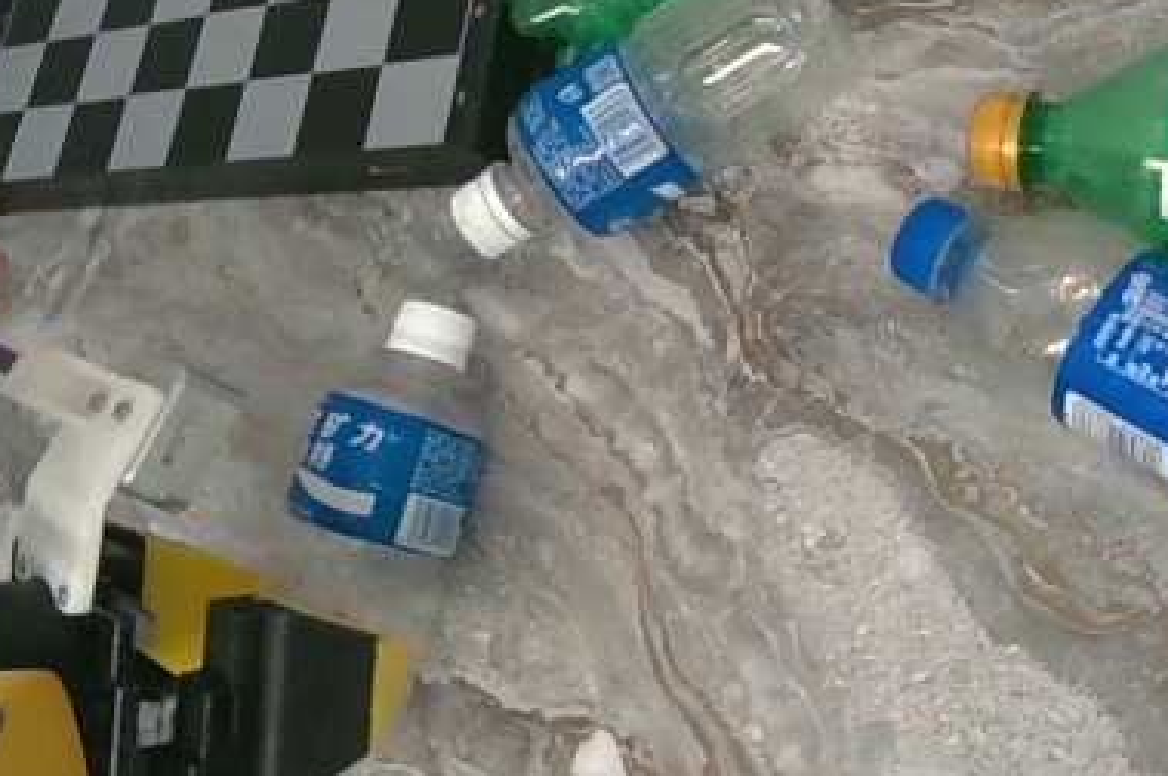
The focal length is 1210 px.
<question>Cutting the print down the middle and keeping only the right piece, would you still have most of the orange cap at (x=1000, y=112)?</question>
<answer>yes</answer>
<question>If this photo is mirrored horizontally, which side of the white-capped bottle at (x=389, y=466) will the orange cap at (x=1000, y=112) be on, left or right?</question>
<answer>left</answer>
